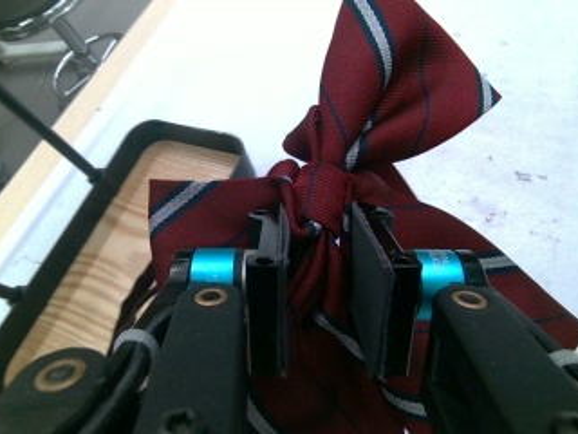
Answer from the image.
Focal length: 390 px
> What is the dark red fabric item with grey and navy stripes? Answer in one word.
Necktie
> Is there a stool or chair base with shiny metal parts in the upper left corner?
Yes, a shiny metal base is visible in the upper left corner.
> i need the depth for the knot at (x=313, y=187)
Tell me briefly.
The depth at the knot at (x=313, y=187) is 3.8 inches.
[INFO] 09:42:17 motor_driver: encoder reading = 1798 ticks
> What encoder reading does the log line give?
1798 ticks
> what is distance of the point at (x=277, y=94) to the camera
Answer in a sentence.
Seen from the camera, the point at (x=277, y=94) lies at a depth of 12.0 inches.
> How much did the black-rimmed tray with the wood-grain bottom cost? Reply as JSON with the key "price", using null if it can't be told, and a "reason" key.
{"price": null, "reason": "The photo doesn't show what the tray cost."}
